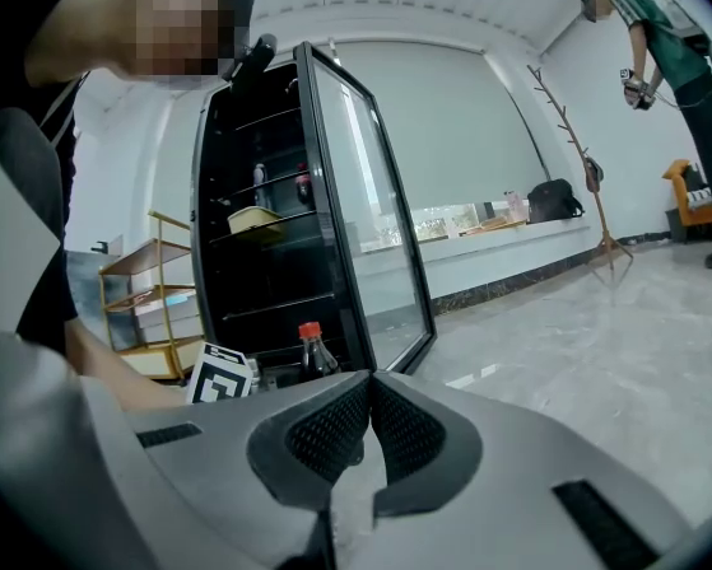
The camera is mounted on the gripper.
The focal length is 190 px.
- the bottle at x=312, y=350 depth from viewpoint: 0.261 metres
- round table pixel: no round table in this image
